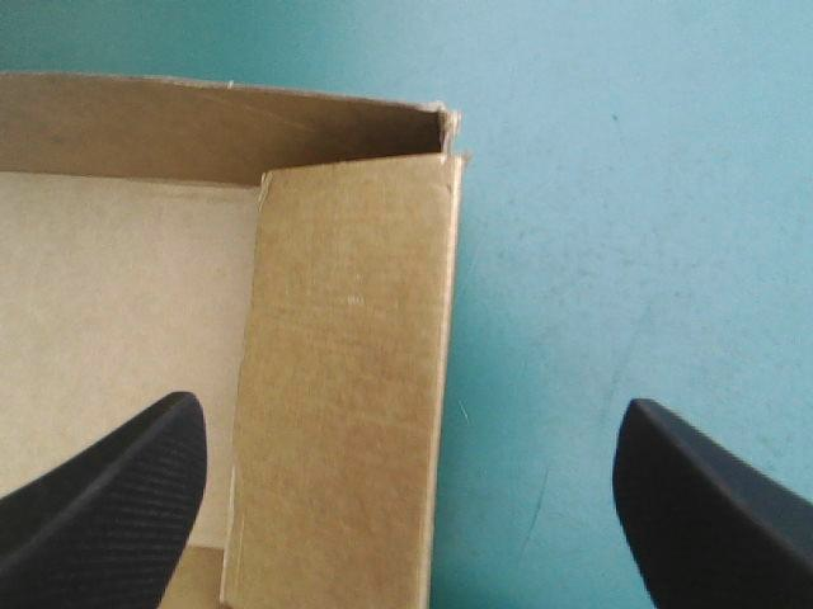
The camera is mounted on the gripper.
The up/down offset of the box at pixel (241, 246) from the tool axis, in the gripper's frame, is 0.02 meters down.
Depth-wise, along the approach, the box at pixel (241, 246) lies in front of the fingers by 0.19 meters.
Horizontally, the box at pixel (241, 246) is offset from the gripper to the left.
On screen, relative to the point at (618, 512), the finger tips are higher.
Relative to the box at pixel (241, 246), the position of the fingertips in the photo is lower.
